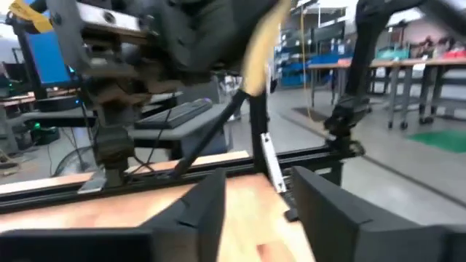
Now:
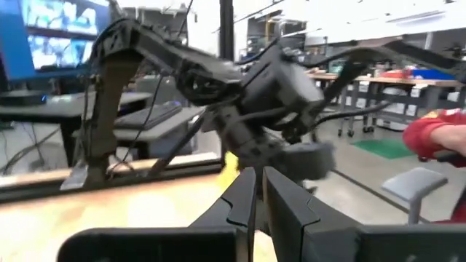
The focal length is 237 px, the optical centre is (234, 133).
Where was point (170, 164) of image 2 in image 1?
[194, 164]
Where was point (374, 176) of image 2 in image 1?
[437, 173]
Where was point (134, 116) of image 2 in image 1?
[160, 115]
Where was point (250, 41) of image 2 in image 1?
[284, 36]
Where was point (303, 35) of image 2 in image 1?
[343, 23]
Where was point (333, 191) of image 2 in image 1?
[386, 191]
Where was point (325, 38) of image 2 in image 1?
hidden
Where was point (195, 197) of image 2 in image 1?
hidden
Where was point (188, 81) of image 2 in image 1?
moved
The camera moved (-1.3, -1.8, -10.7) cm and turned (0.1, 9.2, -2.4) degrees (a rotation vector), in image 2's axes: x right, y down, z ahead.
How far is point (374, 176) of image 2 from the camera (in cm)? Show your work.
Match in image 1: (437, 173)
Lens distortion: small
Corrected for the turn = (437, 173) rotated by (-0.1, -9.2, 2.4) degrees = (377, 176)
Shift in x = 377 - 374 = 3 px, too small to triangulate
Depth ≈ 262.4 cm
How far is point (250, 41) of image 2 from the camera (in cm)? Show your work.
Match in image 1: (284, 36)
Lens distortion: small
Corrected for the turn = (284, 36) rotated by (-0.1, -9.2, 2.4) degrees = (249, 40)
Shift in x = 249 - 250 = -1 px, too small to triangulate
Depth ≈ 536.2 cm
